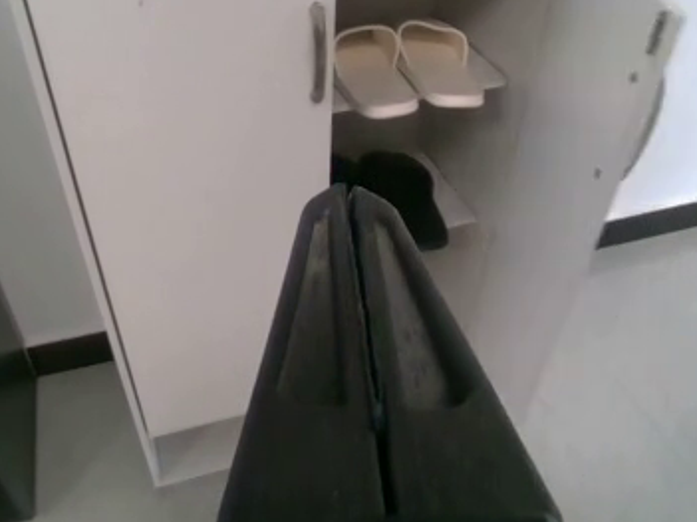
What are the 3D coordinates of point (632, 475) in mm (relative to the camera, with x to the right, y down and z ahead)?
(451, 344, 1103)

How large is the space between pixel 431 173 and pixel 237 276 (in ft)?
1.274

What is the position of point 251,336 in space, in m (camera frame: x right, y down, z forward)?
(-0.126, 0.095, 0.824)

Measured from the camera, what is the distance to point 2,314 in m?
0.979

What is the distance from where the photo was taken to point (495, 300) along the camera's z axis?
95.8cm

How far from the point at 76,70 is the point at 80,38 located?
29 mm

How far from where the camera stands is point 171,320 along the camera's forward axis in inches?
29.90

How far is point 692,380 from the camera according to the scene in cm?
123.7

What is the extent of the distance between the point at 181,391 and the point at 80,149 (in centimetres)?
39.3

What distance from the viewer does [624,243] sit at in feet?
4.718

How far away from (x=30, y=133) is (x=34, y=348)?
1.390 feet

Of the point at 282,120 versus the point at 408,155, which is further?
the point at 408,155

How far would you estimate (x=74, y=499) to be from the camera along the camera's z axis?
3.259ft

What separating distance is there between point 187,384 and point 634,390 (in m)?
0.800

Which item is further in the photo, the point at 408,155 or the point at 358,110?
the point at 408,155

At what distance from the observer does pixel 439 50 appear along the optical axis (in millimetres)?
786

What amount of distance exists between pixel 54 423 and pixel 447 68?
846 mm

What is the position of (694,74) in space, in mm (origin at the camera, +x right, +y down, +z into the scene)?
(633, -345, 1249)

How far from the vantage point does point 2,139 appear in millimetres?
843

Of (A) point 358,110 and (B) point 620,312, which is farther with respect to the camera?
(B) point 620,312

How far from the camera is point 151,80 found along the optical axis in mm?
555

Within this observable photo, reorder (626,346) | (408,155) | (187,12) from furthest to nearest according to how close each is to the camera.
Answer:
(626,346)
(408,155)
(187,12)

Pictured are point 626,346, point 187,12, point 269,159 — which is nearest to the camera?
point 187,12
